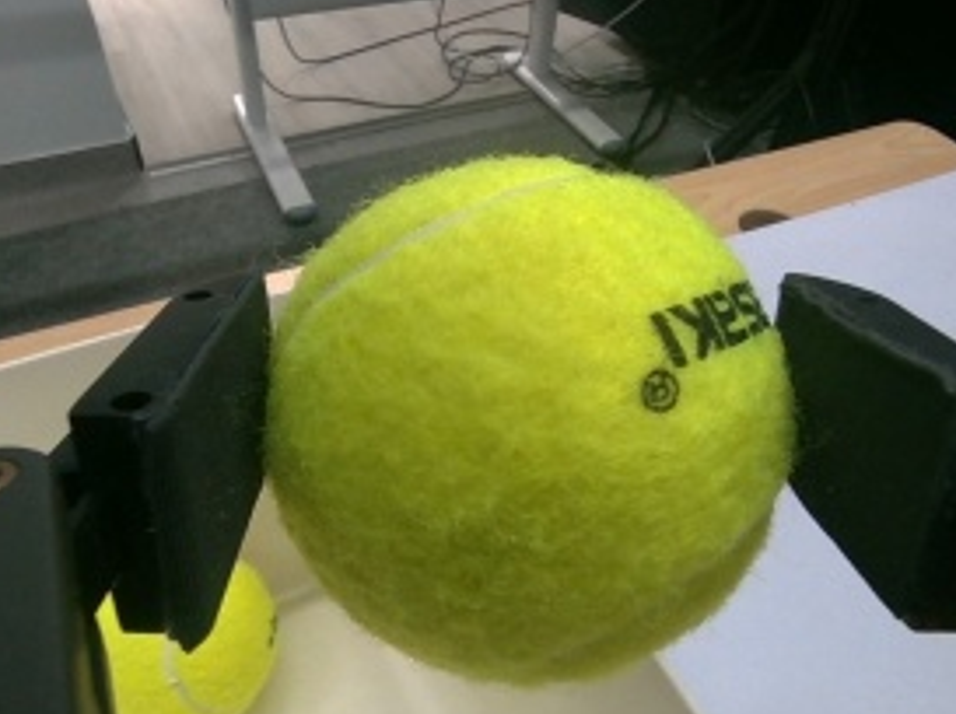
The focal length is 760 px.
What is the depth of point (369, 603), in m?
0.096
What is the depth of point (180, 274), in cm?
142.5
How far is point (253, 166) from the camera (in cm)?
168.7
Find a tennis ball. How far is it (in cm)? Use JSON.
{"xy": [530, 393], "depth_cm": 8.3}
